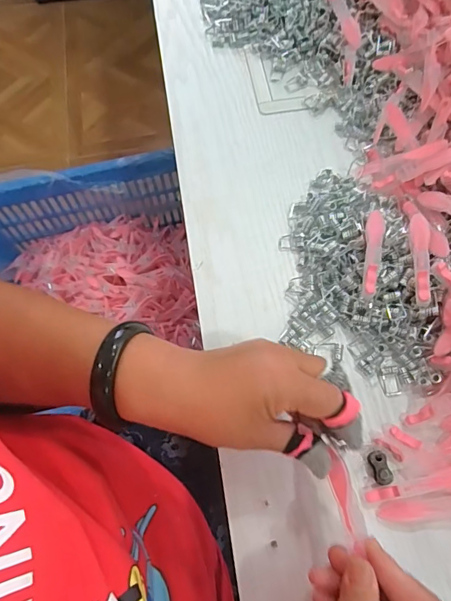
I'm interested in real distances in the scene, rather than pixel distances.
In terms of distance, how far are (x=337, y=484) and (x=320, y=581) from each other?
5.4 cm

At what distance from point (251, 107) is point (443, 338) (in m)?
0.312

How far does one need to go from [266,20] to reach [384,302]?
14.53 inches

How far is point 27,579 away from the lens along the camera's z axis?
0.199 metres

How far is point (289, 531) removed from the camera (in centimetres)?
28.9

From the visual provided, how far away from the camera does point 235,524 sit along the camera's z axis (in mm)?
294

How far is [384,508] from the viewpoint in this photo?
28.9 centimetres

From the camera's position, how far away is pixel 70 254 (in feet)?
3.085

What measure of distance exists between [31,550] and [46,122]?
1.666m

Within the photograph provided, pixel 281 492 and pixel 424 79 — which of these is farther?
pixel 424 79

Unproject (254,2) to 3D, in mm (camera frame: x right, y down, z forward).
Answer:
(35, -345, 525)

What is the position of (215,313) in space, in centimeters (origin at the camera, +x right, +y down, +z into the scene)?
(-0.8, 1.2, 36.5)

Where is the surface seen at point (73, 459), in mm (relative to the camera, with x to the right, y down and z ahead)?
(-109, 114, 307)

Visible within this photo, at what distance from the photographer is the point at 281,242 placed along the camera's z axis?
15.60 inches

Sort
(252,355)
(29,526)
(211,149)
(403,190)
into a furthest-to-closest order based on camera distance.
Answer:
(211,149) → (403,190) → (252,355) → (29,526)

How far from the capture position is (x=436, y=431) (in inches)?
12.32

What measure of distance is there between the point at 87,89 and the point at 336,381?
1711 mm

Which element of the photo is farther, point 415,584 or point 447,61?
point 447,61

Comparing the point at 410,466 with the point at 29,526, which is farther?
the point at 410,466

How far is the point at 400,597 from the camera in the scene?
0.210m

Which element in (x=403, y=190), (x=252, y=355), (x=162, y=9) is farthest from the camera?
(x=162, y=9)

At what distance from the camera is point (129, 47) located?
1.738 metres

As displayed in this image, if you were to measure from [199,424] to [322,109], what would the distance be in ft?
1.207
